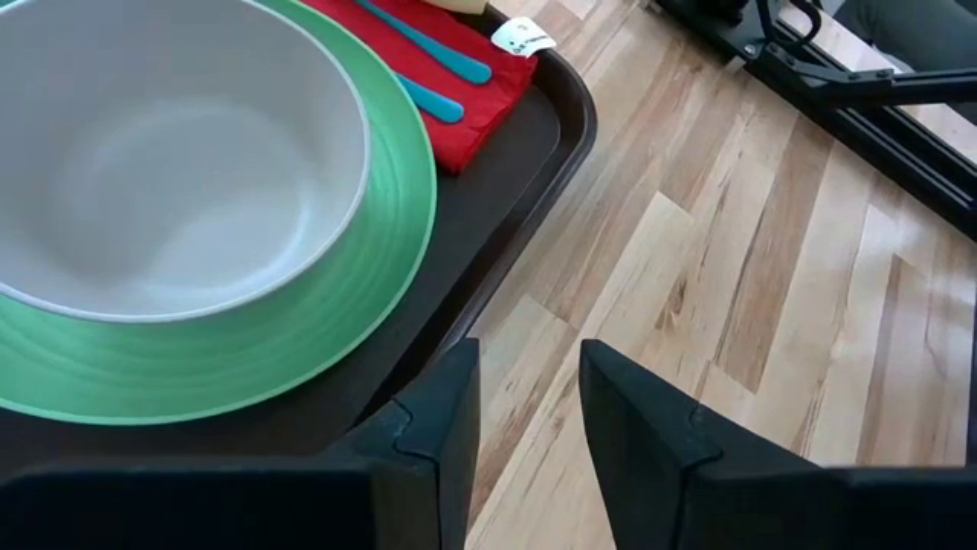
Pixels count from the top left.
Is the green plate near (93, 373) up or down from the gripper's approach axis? Down.
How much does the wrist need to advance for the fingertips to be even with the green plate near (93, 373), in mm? 84 mm.
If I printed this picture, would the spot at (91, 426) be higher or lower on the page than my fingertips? Lower.
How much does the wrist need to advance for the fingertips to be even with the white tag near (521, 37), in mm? 314 mm.
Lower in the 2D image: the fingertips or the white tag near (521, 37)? The fingertips.
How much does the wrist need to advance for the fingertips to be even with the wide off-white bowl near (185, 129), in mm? 186 mm.
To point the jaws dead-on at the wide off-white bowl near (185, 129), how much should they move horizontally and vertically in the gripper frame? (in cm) 18 cm to the left, 4 cm up.
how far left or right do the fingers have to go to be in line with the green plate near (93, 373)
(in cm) 18 cm to the left.
